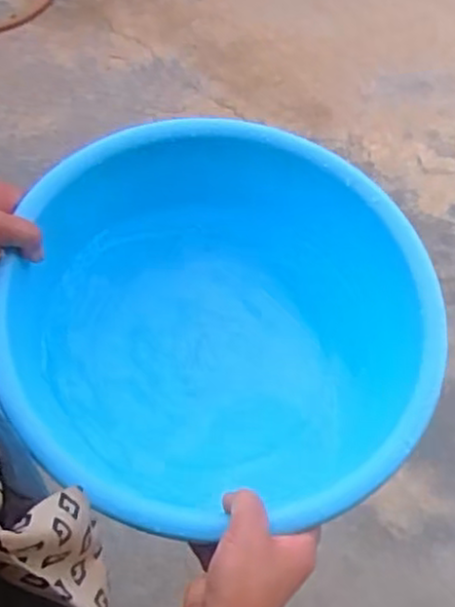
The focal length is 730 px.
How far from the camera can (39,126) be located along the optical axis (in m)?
2.10

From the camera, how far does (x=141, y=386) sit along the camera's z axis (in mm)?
679

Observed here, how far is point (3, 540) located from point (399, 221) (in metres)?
0.45

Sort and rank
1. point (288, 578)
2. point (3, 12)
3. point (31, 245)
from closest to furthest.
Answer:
point (288, 578)
point (31, 245)
point (3, 12)

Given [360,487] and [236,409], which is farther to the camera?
[236,409]

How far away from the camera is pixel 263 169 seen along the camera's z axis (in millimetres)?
654

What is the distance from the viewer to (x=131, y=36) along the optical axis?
223.2 cm

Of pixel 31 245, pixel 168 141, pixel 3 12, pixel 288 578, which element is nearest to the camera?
pixel 288 578

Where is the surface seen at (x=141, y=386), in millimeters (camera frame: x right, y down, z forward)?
(-80, 78, 679)

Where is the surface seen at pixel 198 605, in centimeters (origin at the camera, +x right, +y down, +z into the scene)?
(-1.8, 19.1, 45.5)

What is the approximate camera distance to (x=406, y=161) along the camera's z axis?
2.06 meters

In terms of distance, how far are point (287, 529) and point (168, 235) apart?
302mm

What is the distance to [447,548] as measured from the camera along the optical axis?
59.67 inches

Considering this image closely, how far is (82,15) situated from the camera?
2.21 meters

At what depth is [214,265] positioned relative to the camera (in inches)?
26.99

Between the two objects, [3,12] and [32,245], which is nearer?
[32,245]

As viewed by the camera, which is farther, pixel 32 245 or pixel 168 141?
pixel 168 141

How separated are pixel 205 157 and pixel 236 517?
327mm

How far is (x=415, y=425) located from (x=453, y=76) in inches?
81.65

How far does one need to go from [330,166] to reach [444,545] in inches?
44.75

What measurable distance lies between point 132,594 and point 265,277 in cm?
93.6

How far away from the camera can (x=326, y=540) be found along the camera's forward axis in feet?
4.91

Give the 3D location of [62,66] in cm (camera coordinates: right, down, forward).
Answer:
(-47.4, -68.0, 212.1)
